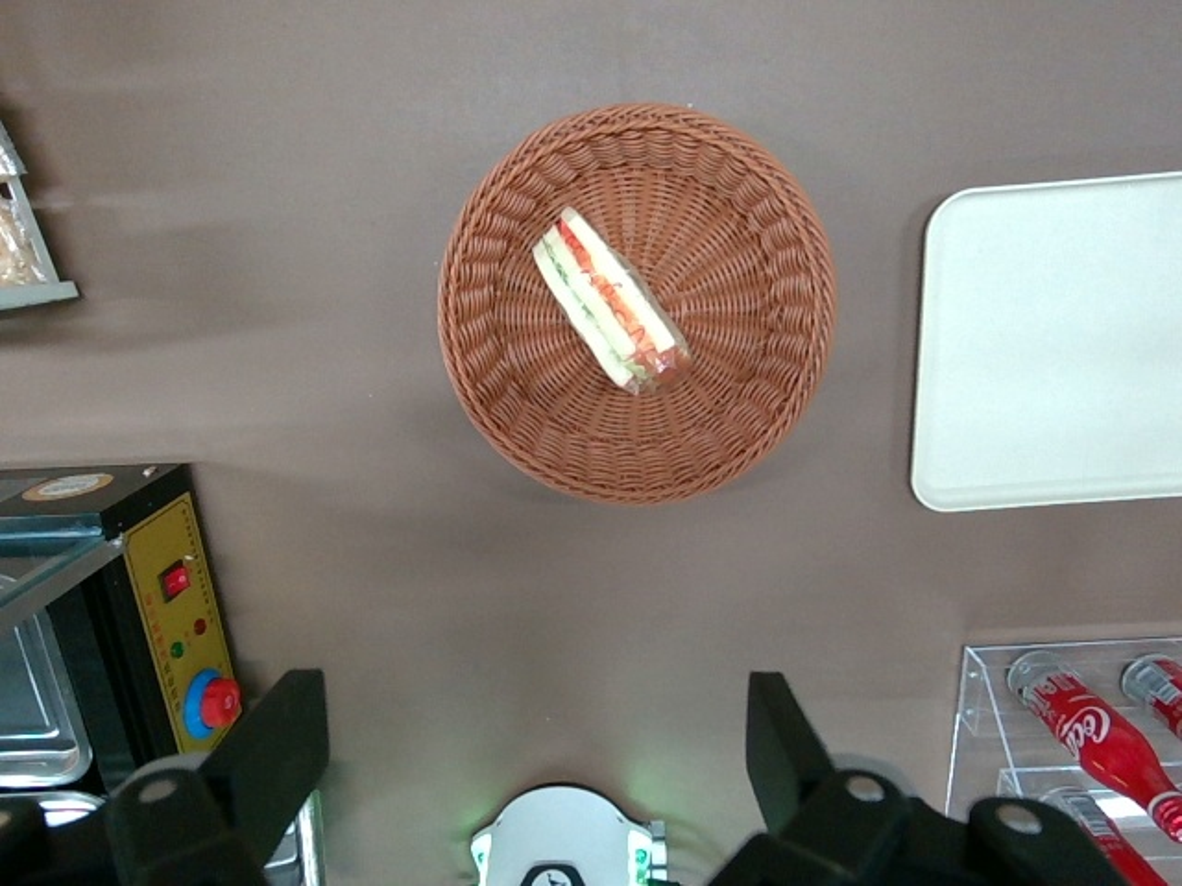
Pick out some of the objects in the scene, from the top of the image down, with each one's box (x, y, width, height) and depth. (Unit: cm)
- brown wicker basket: [440, 103, 395, 401]; 55.1 cm
- white tray: [912, 174, 270, 337]; 58.7 cm
- clear plastic package: [534, 207, 157, 186]; 48.4 cm
- clear plastic bin: [946, 639, 236, 245]; 70.3 cm
- red soda bottle: [1007, 652, 175, 190]; 55.9 cm

